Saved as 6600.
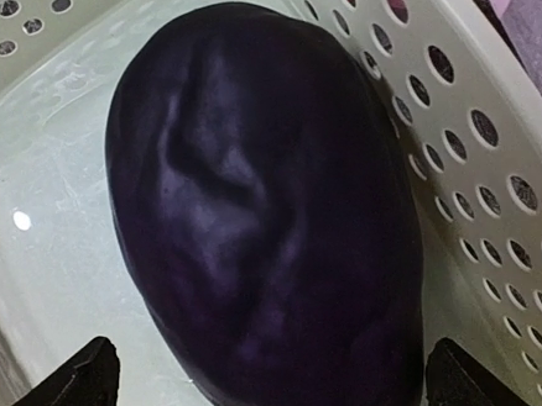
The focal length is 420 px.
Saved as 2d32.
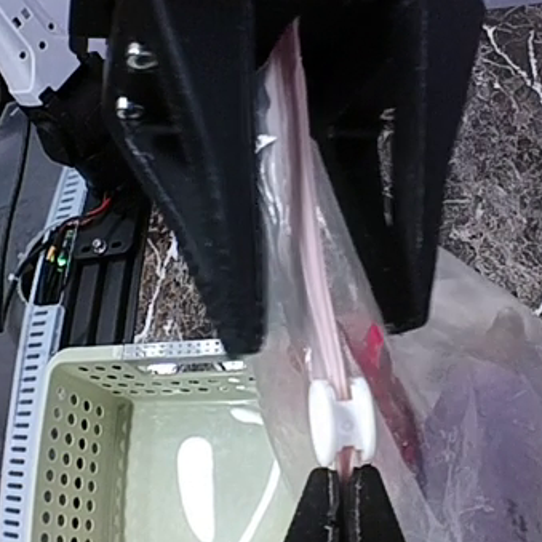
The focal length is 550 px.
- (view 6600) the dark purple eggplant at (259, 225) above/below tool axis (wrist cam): up: 4cm
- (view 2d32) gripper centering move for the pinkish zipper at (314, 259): left: 1cm and up: 3cm
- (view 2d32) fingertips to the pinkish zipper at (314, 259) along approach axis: 3cm
